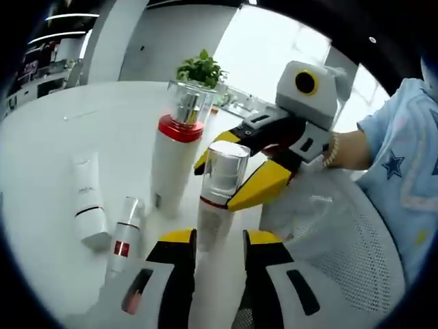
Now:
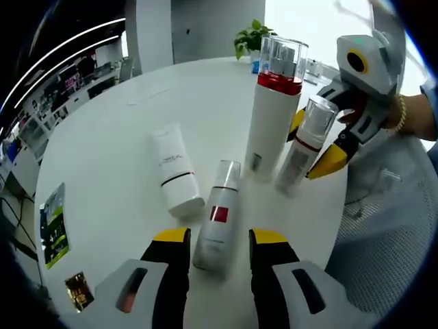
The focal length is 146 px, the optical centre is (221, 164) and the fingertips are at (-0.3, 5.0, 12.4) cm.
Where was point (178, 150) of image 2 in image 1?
[92, 182]
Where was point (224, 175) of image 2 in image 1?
[129, 212]
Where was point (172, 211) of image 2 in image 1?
[83, 242]
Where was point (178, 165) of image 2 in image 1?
[89, 198]
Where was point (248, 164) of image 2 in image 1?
[152, 202]
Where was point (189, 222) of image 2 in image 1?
[99, 253]
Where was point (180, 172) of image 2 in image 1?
[90, 205]
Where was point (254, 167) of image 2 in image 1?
[157, 205]
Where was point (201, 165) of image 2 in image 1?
[111, 199]
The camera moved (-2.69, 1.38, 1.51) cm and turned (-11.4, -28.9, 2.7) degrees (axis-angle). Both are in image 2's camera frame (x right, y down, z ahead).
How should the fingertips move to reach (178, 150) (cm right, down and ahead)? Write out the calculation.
Match in image 1: (92, 182)
Lens distortion: too large to triangulate
Estimated depth ≈ 18.8 cm
Right of the camera ≈ -5.7 cm
Down from the camera ≈ -1.9 cm
From the fingertips = (right, down, depth) - fingertips = (-5.7, -1.9, 18.8) - (-0.3, 5.0, 12.4) = (-5.4, -6.9, 6.4) cm
Between the fingers? no
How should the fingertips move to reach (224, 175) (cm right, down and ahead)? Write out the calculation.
Match in image 1: (129, 212)
Lens distortion: too large to triangulate
Estimated depth ≈ 16.0 cm
Right of the camera = (x - centre x) · depth / focal length = (224 - 221) · 16.0 / 146 = 0.3 cm
Down from the camera = (y - centre y) · depth / focal length = (175 - 164) · 16.0 / 146 = 1.2 cm
From the fingertips = (right, down, depth) - fingertips = (0.3, 1.2, 16.0) - (-0.3, 5.0, 12.4) = (0.6, -3.8, 3.6) cm
Between the fingers? no
